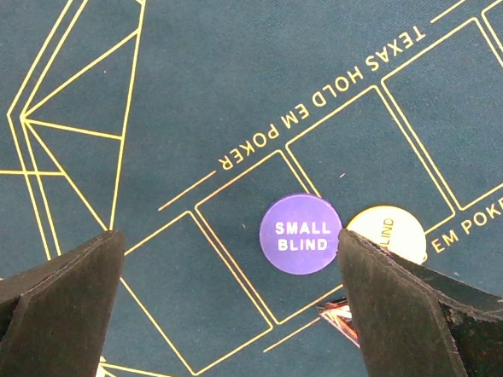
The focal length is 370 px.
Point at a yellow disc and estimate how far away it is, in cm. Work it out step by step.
Position in the image: (384, 223)
Opposite edges: (361, 211), (426, 245)
Size in the image = √((426 - 361)² + (245 - 211)²) = 73 px
True size ≈ 4.3 cm
Distance from the camera = focal length × true size / size in the image = 370 × 4.3 / 73 = 21.8 cm
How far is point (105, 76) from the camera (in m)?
0.208
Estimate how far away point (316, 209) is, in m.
0.211
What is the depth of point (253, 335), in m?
0.227
